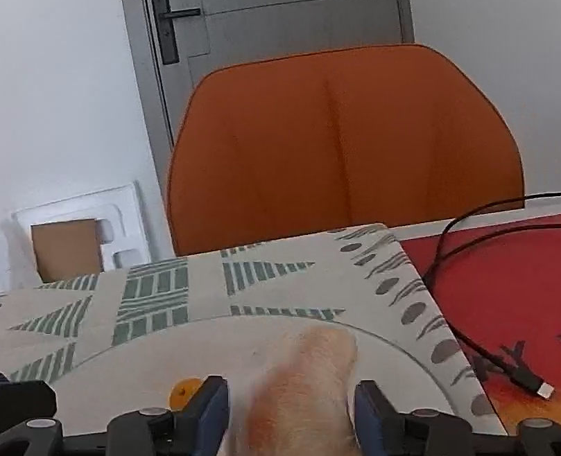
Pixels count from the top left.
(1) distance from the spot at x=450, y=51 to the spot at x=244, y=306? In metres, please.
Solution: About 1.211 m
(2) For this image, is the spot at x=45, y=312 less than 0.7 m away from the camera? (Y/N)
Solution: Y
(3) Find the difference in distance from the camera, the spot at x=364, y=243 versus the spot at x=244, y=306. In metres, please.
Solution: About 0.074 m
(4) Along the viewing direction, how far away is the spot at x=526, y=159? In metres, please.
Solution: About 1.052 m
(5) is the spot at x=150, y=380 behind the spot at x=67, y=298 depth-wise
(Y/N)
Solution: N
